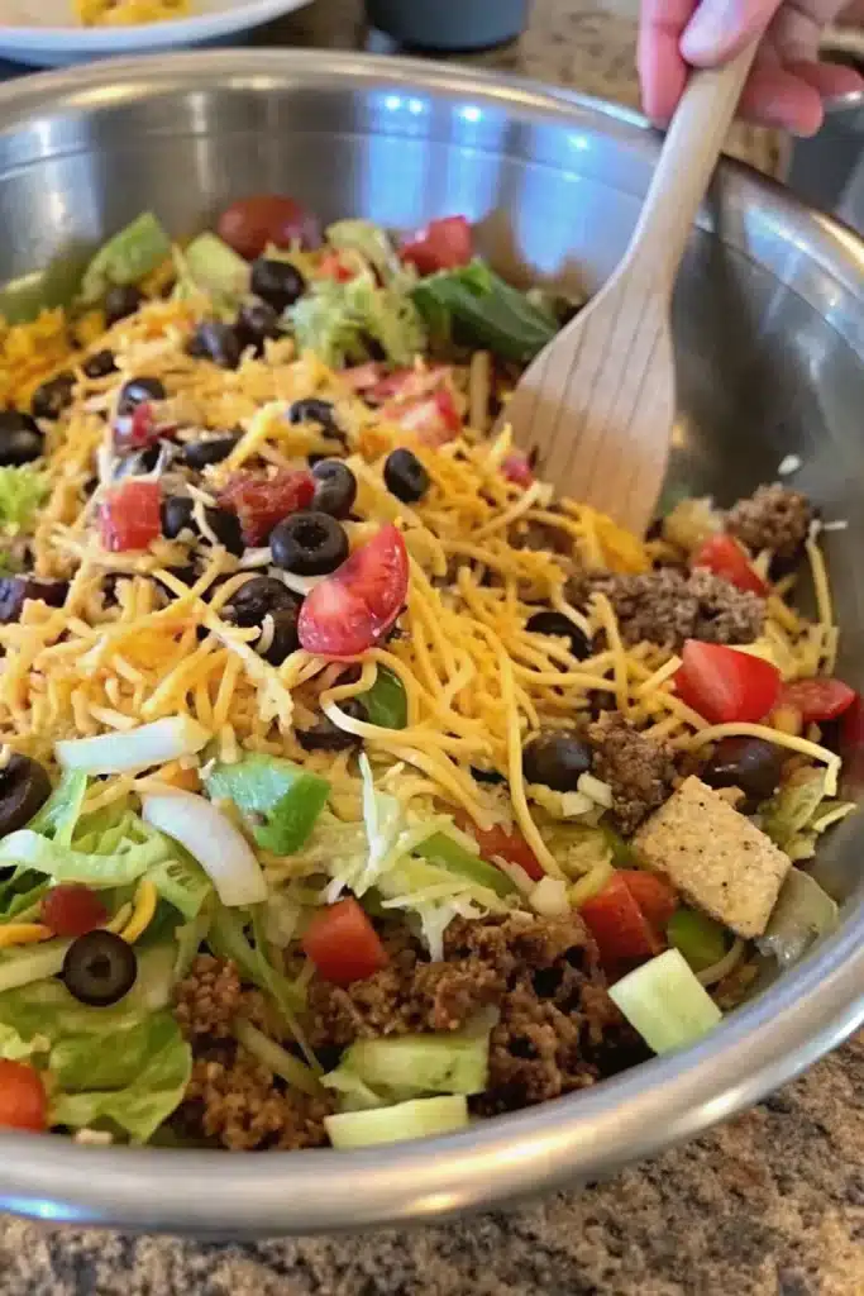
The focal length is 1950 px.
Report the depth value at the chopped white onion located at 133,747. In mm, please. Estimated at 495 mm.
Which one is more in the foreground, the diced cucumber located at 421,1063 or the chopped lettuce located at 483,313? It's the diced cucumber.
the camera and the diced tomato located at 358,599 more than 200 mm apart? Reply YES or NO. YES
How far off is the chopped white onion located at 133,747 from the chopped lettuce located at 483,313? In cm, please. ~24.6 cm
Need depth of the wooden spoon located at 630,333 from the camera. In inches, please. It's 24.6 in away.
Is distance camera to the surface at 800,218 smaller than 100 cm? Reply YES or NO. YES
